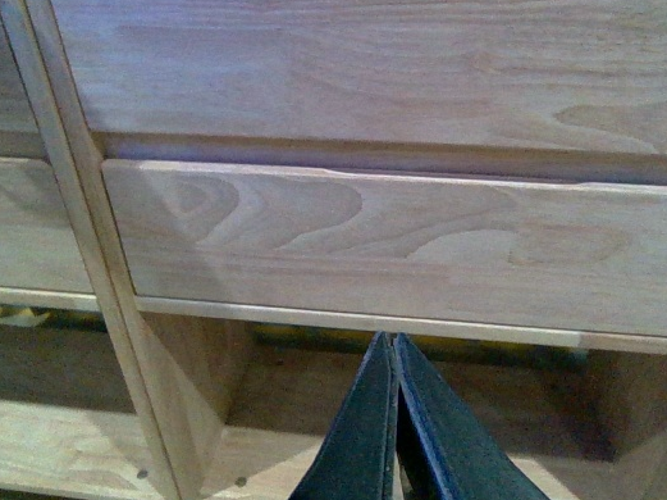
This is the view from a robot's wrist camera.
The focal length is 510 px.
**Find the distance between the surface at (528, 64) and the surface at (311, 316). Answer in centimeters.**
26.5

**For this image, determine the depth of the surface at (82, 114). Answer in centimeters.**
37.8

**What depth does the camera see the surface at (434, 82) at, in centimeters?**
32.5

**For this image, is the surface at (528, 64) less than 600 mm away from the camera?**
Yep

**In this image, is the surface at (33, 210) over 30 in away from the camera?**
Nope

